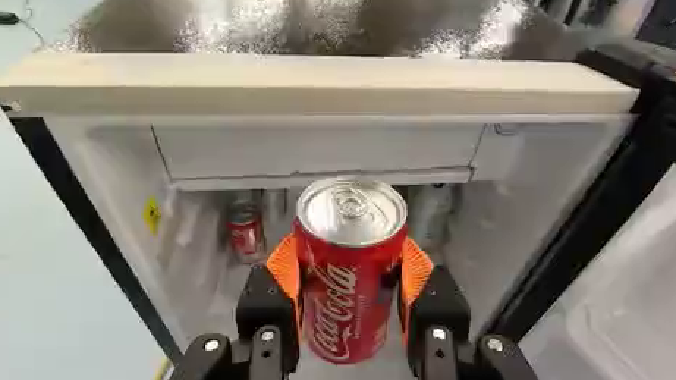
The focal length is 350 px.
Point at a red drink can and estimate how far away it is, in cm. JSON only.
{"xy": [349, 307], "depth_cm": 13.7}
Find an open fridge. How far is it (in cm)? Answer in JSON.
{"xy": [308, 82], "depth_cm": 22.8}
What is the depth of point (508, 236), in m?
0.44
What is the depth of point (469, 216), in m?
0.53
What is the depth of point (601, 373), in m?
0.29
